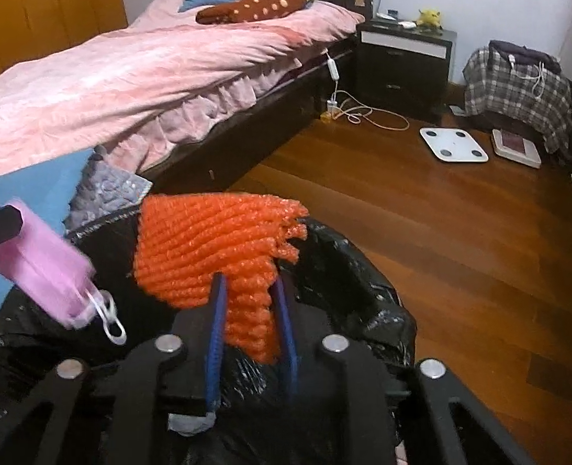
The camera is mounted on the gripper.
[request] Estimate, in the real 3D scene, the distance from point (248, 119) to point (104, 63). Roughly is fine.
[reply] 0.59 m
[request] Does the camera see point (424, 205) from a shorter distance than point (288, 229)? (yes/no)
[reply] no
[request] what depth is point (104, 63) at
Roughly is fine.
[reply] 0.92 m
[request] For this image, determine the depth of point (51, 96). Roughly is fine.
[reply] 0.65 m
